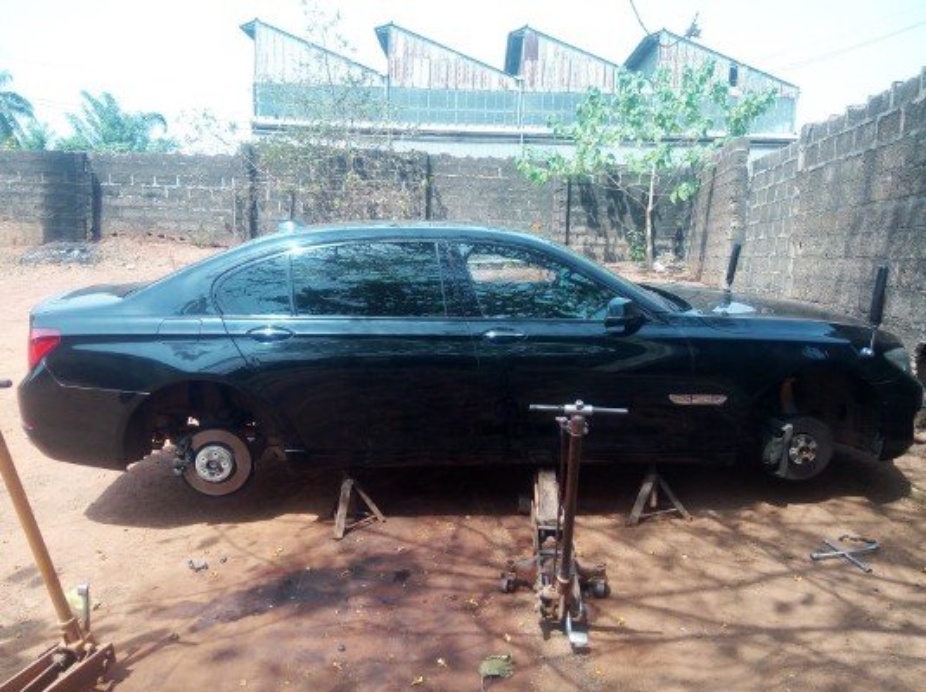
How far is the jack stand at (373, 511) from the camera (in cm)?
353.1
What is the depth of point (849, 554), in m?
3.206
